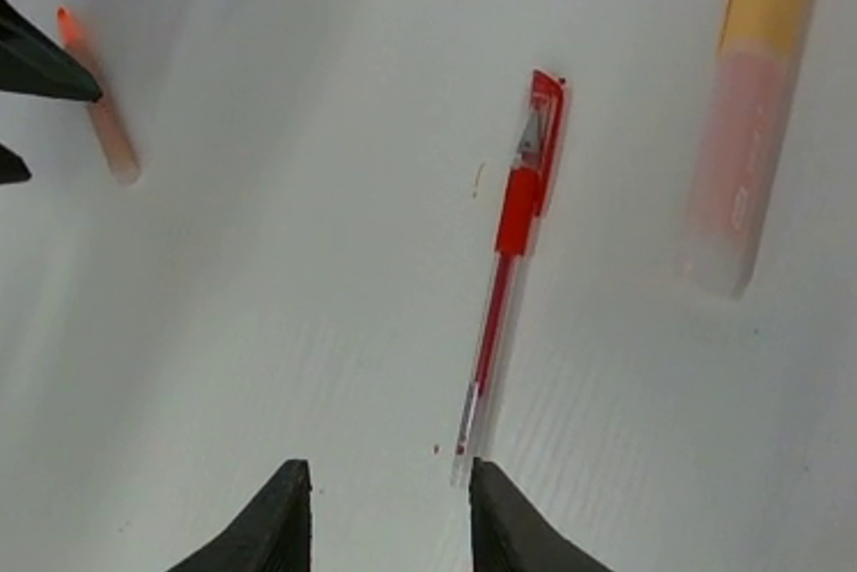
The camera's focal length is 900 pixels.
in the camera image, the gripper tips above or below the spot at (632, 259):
below
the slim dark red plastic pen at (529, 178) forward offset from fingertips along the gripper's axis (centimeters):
16.6
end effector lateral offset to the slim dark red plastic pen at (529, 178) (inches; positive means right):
1.9
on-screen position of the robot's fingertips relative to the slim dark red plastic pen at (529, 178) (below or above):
below
